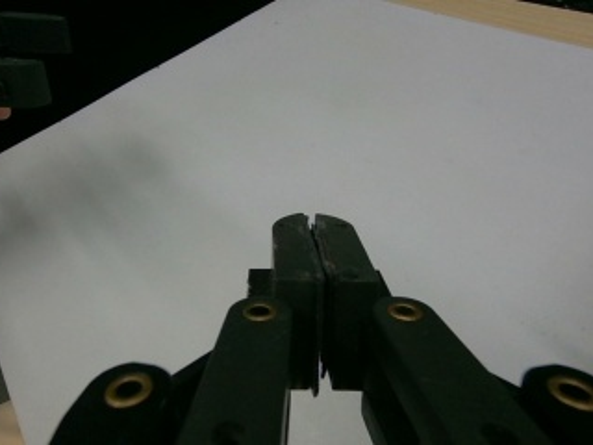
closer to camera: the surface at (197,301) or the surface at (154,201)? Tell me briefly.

Pretty sure it's the surface at (197,301).

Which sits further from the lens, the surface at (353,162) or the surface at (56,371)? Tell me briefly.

Probably the surface at (353,162).

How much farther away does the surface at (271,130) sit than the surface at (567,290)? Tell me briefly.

About 12.9 cm.

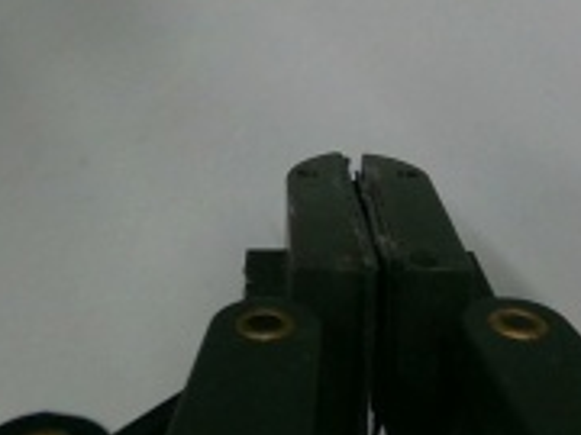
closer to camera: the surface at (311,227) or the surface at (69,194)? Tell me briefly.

Pretty sure it's the surface at (311,227).

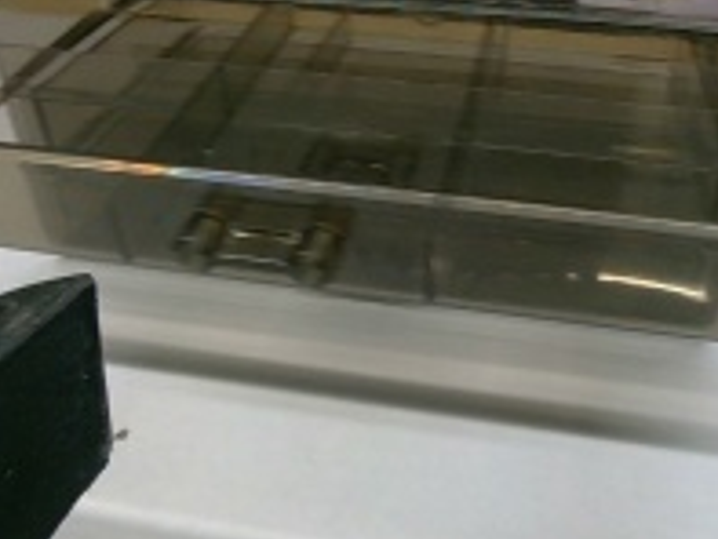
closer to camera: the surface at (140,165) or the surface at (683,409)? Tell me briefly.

Pretty sure it's the surface at (140,165).

